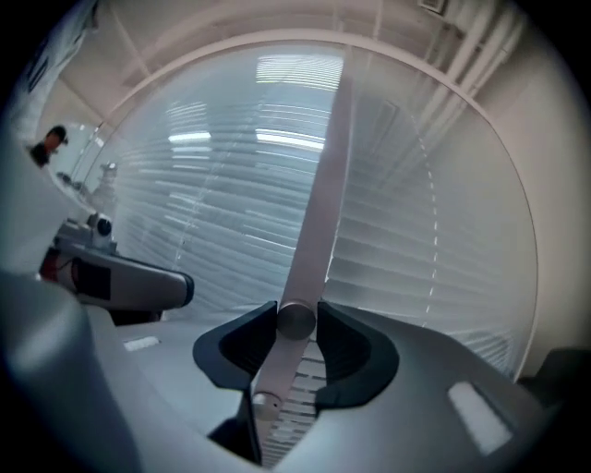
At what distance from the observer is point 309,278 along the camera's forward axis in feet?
0.364

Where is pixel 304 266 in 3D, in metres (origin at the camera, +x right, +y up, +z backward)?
(0.006, -0.027, -0.113)

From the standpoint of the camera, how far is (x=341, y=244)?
0.150 meters

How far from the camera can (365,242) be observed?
15.2 cm

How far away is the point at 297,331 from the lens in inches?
3.75

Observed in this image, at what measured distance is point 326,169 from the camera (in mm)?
128

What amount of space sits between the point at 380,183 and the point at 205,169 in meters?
0.261

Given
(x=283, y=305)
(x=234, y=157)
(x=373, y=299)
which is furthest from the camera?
(x=234, y=157)

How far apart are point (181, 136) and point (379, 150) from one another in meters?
0.395

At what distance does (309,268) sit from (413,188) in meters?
0.192

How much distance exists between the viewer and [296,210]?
6.48 inches

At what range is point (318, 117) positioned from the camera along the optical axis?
0.206 metres

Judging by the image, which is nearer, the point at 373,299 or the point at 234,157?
the point at 373,299

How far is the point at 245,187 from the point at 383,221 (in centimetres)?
18.4

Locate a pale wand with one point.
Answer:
(268, 390)

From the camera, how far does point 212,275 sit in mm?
149

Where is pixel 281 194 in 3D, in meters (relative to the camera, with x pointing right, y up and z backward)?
(-0.019, 0.049, -0.170)
